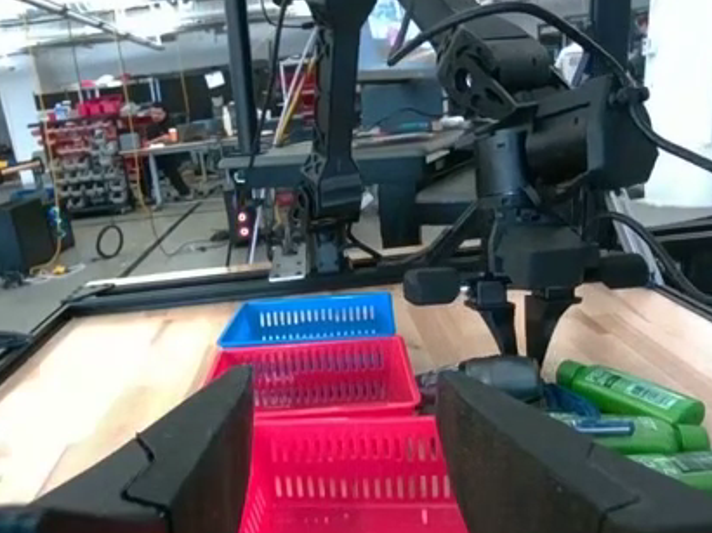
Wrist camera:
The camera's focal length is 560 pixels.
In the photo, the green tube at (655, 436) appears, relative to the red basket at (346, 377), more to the right.
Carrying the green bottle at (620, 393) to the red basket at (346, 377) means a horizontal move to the left in the frame.
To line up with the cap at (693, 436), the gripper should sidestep right.
